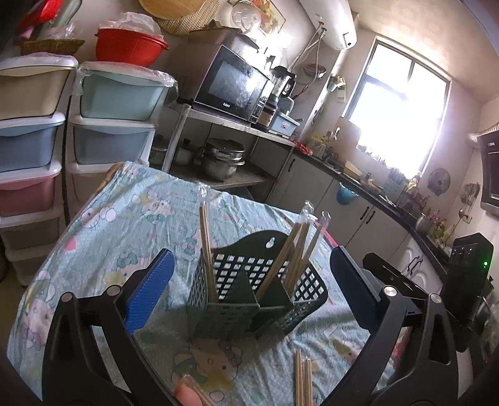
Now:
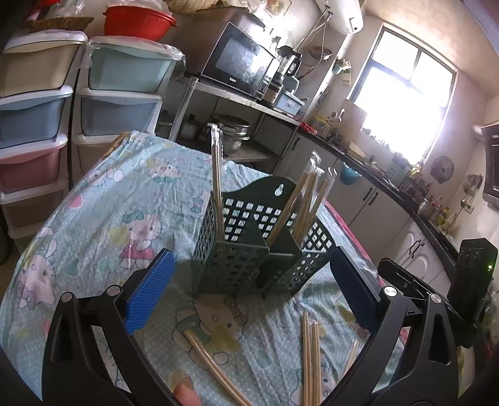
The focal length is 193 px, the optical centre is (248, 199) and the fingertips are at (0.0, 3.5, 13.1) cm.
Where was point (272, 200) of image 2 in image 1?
[263, 252]
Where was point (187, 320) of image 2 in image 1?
[184, 363]
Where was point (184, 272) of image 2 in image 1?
[179, 318]
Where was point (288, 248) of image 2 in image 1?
[279, 299]
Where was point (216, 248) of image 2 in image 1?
[208, 307]
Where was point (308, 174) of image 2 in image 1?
[301, 224]
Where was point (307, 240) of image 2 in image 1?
[299, 284]
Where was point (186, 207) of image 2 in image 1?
[179, 249]
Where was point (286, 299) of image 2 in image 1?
[279, 339]
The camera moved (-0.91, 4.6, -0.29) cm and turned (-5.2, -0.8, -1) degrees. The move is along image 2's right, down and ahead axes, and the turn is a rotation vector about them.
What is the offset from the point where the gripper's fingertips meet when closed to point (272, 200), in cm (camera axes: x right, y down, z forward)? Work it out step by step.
In image 1: (263, 252)
Lens distortion: small
Without the rotation = (263, 252) rotated by (5.2, 0.8, 1) degrees = (265, 234)
Disparity in y = 234 - 200 = 34 px
Pixels from centre = 234 - 199 = 35 px
Depth = (focal length * move down - pixels from centre * move ahead) / disparity = (193 * 4.6 - 35 * (-0.29)) / 34 = (887.8 - (-10.15)) / 34 = 897.95 / 34 = 26.4 cm
Right of the camera = (x - centre x) * depth / focal length = (272 - 248) * 26.4 / 193 = 3.3 cm
Down from the camera = (y - centre y) * depth / focal length = (200 - 199) * 26.4 / 193 = 0.1 cm
From the fingertips = (right, down, depth) - fingertips = (3.3, 0.1, 26.4) - (0.0, 3.5, 13.1) = (3.3, -3.4, 13.3) cm
Is that point where the fingertips would close? no
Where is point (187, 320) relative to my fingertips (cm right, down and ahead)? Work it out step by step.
In image 1: (184, 363)
Lens distortion: too large to triangulate
Depth: about 18.7 cm
Right of the camera: about -7.3 cm
Down from the camera: about 14.3 cm
From the fingertips = (right, down, depth) - fingertips = (-7.3, 14.3, 18.7) - (0.0, 3.5, 13.1) = (-7.3, 10.8, 5.6) cm
Is that point where the fingertips would close? no
